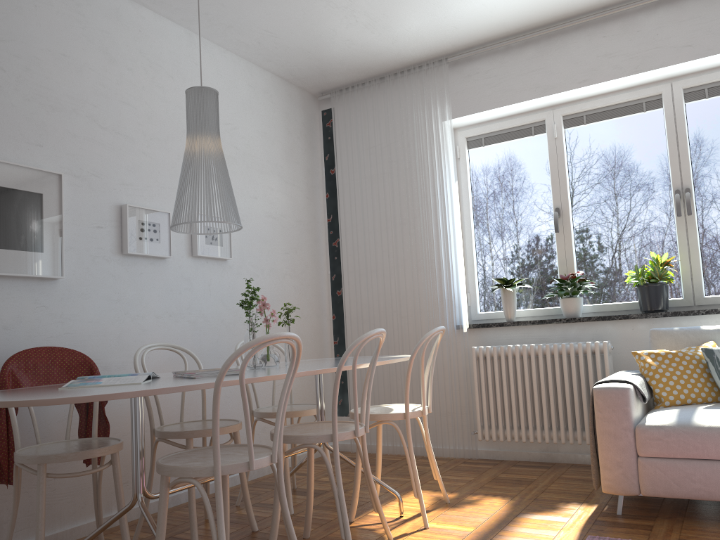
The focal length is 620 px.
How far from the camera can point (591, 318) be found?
3989 mm

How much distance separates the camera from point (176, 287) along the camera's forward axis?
3.70 metres

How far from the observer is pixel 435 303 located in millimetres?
4503

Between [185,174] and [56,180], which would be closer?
[185,174]

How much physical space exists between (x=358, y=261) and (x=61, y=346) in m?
2.36

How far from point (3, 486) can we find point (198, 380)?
1.29m

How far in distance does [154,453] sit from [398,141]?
9.46 feet

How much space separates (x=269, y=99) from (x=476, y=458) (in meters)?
2.99

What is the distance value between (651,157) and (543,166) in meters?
0.71

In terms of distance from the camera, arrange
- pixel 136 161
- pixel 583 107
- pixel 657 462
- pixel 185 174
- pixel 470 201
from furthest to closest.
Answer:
pixel 470 201 > pixel 583 107 > pixel 136 161 > pixel 657 462 > pixel 185 174

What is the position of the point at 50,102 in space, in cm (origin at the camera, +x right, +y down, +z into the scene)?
(-155, -89, 311)

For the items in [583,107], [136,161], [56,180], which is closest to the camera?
[56,180]

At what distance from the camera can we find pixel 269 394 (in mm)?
4333

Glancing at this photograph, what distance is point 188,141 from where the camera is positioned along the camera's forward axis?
2.57 meters

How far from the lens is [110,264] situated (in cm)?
332

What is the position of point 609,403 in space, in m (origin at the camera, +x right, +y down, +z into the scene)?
(1.15, 0.57, 2.87)

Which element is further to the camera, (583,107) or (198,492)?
(583,107)

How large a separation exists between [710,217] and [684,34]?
3.72ft

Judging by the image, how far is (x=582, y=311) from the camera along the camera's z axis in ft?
14.0

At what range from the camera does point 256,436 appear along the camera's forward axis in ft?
13.7

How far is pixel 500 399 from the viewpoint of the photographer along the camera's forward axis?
4113mm

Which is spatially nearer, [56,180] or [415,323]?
[56,180]

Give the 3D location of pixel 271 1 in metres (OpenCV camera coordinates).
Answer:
(-0.53, -1.66, 3.72)
